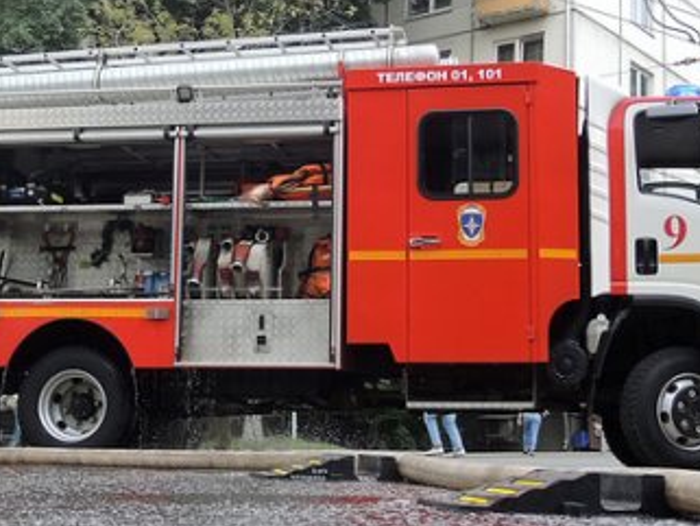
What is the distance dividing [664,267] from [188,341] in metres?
3.60

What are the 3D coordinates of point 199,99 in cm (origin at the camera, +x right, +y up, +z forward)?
(-122, 132, 972)

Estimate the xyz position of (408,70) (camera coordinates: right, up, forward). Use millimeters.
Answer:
(448, 1474, 9347)

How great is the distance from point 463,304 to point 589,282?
93cm

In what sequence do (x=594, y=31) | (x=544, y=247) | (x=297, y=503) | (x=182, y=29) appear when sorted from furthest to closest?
1. (x=594, y=31)
2. (x=182, y=29)
3. (x=544, y=247)
4. (x=297, y=503)

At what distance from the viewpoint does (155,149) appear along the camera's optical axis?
9.87m

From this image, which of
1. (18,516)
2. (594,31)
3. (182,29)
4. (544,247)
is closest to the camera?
(18,516)

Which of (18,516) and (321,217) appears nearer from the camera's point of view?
(18,516)

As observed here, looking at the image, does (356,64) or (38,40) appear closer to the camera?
(356,64)

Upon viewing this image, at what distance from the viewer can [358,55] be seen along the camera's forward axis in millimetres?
9715

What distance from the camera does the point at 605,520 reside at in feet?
14.6

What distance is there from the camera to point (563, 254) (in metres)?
8.88

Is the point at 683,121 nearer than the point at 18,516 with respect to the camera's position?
No

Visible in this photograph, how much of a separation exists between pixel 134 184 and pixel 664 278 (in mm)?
4322

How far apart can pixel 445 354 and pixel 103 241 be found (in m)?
3.09

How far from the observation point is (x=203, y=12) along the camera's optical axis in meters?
24.6

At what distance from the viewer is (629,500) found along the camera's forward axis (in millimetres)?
4892

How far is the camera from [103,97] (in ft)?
33.0

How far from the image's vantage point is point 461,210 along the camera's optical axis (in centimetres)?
907

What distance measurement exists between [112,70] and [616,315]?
4603mm

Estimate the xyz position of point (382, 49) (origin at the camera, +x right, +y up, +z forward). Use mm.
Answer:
(259, 1719, 9774)

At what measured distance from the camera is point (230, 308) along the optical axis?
30.9 ft

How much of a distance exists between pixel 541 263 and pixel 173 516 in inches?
207
